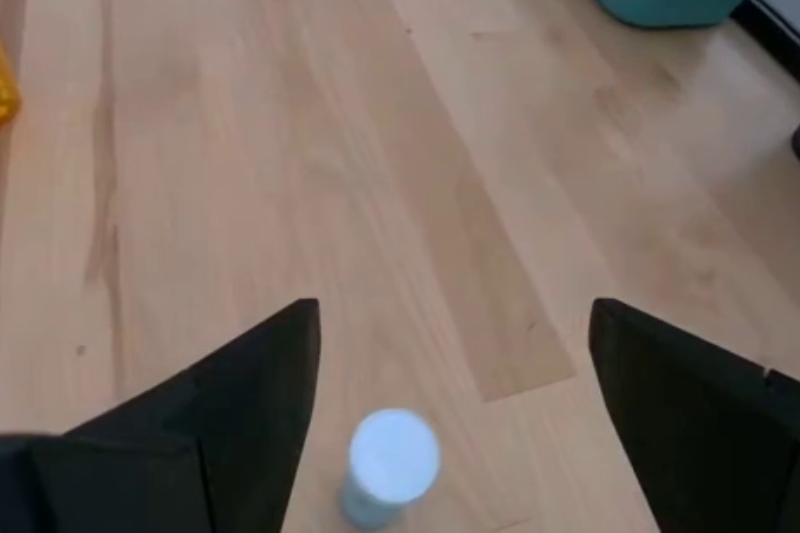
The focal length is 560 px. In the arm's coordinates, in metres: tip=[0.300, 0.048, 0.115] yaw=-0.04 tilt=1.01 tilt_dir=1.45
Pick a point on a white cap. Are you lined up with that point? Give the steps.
White cap: at (393, 462)
Spot straight below the gripper: (404, 430)
Error right in the picture: about -0.004 m
Error up in the picture: about -0.009 m
Picture right, in the arm's axes = (cos(yaw), sin(yaw)) = (cos(-0.04), sin(-0.04)) = (0.999, -0.040)
Picture up, in the arm's axes = (-sin(yaw), cos(yaw)) = (0.040, 0.999)
Move = error right * picture right + error up * picture up = -0.004 * (0.999, -0.040) + (-0.009) * (0.040, 0.999) = (-0.004, -0.009) m
New position = tip + move = (0.300, 0.048) + (-0.004, -0.009) = (0.296, 0.039) m
Length of the move = sqrt((-0.004)^2 + (-0.009)^2) = 0.010 m
Lined up (within 0.02 m)? 0.010 < 0.02, so yes
